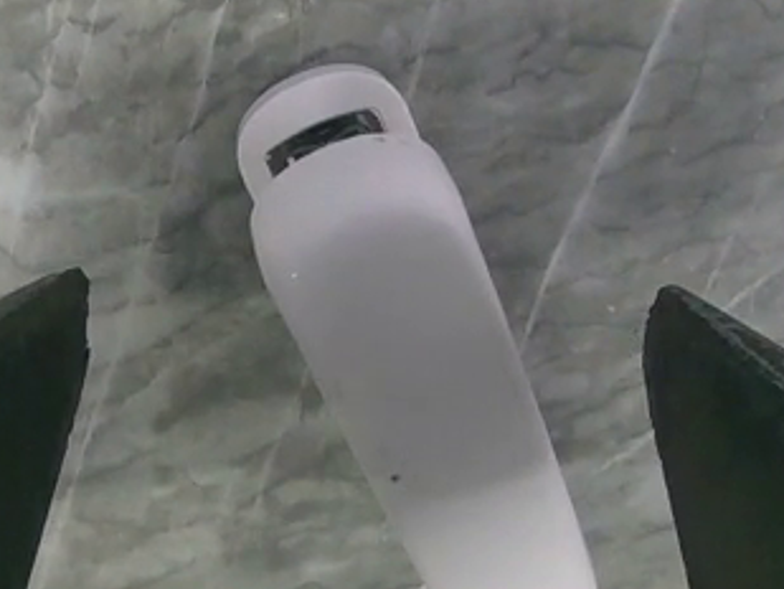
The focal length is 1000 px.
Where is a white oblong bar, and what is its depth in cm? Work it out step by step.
Pixel: (419, 404)
Endpoints: (325, 405), (504, 316)
Size in pixels = sqrt((504 - 325)^2 + (405 - 316)^2) = 200 px
Real size ≈ 2.8 cm
Distance = focal length * real size / size in pixels = 1000 * 2.8 / 200 = 14.0 cm
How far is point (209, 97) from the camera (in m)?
0.166
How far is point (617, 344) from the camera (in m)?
0.201
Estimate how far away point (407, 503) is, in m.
0.148
